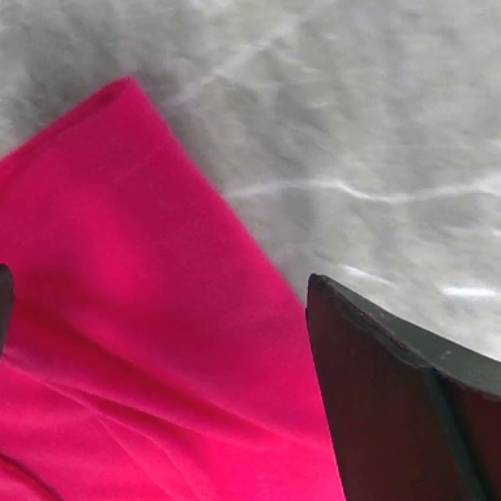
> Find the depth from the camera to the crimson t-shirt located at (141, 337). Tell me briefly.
About 17.9 centimeters from the camera.
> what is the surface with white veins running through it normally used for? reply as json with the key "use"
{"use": "setting things down on"}
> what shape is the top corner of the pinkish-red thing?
it comes to a point, roughly like a right angle.
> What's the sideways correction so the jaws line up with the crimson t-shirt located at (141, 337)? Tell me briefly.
It's 0.7 centimeters to the left.
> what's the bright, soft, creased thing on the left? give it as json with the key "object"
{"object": "a piece of pink-red fabric"}
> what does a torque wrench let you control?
it lets you control how tightly you turn a bolt or nut.
